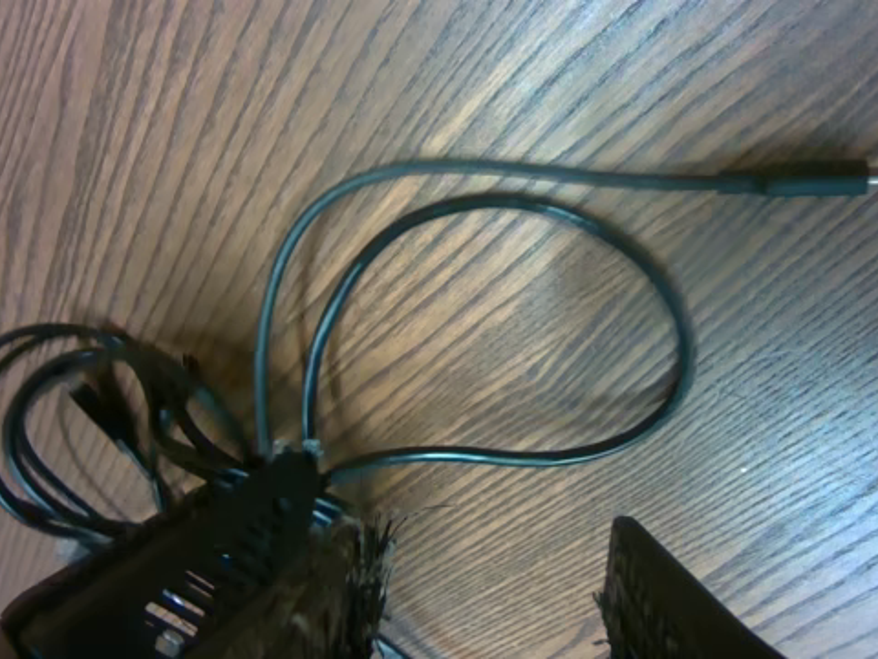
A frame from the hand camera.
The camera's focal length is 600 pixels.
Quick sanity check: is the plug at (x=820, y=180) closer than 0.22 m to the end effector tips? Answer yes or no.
yes
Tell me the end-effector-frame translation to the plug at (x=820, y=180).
right by 0.078 m; up by 0.043 m; forward by 0.076 m
